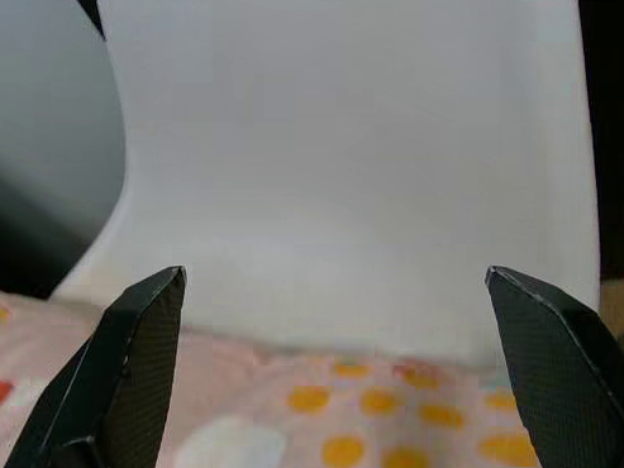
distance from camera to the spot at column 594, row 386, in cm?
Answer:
Approximately 7.8 centimeters.
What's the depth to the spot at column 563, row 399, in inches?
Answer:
Approximately 3.4 inches.
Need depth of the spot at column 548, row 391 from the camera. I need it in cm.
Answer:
Approximately 9.1 centimeters.
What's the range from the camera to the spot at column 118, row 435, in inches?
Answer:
Approximately 2.9 inches.
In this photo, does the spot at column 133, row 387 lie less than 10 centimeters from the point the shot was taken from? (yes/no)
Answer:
Yes.
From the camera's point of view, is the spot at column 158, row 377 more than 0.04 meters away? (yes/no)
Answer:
Yes.
